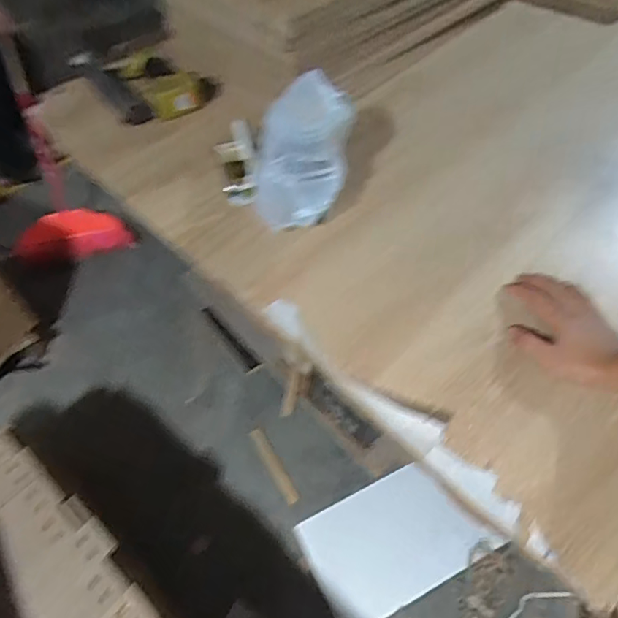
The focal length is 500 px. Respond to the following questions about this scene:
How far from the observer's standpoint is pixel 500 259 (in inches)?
29.80

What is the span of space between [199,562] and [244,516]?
150 mm

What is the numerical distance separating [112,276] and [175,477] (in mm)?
730

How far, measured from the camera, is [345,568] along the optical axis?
1242 millimetres

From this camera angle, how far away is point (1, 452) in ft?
3.256

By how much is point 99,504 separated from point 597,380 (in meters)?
1.109

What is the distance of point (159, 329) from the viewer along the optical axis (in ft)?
5.567

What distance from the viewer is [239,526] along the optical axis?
1.278m

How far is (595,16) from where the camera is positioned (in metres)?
1.152

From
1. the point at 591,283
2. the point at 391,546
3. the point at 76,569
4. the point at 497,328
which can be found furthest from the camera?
the point at 391,546

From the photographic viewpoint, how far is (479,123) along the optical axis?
3.493 feet

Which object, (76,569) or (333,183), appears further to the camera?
(76,569)

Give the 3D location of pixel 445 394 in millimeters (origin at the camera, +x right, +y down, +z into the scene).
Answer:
(171, 108, 627)

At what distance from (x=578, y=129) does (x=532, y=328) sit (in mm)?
489

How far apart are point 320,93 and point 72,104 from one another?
553 millimetres

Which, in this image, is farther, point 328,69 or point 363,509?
point 363,509

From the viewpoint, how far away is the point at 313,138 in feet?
2.196

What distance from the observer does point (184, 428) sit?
1.388 metres

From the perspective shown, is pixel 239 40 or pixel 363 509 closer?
pixel 239 40

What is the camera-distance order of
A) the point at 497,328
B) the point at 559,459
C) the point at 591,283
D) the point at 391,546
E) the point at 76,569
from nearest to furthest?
the point at 559,459 → the point at 497,328 → the point at 591,283 → the point at 76,569 → the point at 391,546

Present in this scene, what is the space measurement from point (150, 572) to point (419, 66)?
49.65 inches

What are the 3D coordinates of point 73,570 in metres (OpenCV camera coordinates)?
(-0.408, 0.453, 0.868)

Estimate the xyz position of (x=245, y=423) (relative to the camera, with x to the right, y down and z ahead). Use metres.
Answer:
(-0.178, 0.322, 1.409)
